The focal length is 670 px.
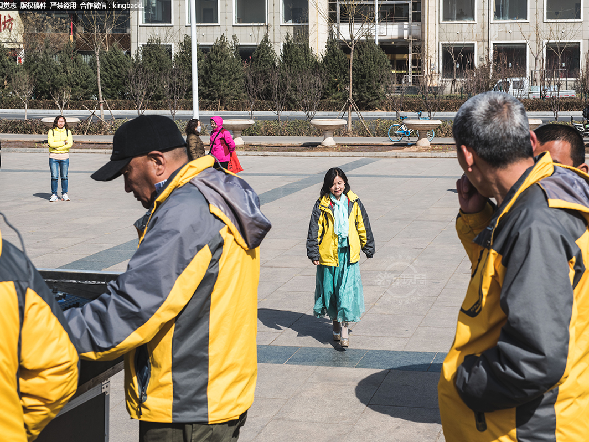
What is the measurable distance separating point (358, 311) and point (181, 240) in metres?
3.81

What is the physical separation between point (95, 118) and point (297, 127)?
1332 centimetres

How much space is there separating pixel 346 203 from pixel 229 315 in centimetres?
369

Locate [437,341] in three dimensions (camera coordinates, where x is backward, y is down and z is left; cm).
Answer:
(-574, 104, -123)

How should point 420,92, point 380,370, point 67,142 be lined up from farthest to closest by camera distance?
point 420,92, point 67,142, point 380,370

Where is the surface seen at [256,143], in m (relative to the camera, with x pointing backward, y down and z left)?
(-23.41, -2.74, 1.34)

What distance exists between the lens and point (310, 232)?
594 centimetres

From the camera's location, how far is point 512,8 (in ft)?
169

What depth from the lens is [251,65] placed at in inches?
1563

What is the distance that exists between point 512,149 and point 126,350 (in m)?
1.38

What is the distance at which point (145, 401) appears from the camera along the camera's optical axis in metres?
2.32

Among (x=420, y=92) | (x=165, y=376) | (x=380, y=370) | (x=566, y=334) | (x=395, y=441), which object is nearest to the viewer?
(x=566, y=334)

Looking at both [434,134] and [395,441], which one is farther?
[434,134]

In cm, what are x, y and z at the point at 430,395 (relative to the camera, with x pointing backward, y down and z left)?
(-474, 124, -97)

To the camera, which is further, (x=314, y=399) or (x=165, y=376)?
(x=314, y=399)

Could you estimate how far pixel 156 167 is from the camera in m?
2.41

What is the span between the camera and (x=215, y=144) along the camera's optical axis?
41.1 ft

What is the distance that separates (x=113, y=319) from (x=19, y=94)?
1624 inches

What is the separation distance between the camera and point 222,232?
2303 mm

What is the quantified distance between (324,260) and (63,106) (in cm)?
3460

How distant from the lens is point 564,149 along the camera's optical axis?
9.76 feet

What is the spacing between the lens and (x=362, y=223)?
6005 millimetres

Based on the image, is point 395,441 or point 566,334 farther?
point 395,441
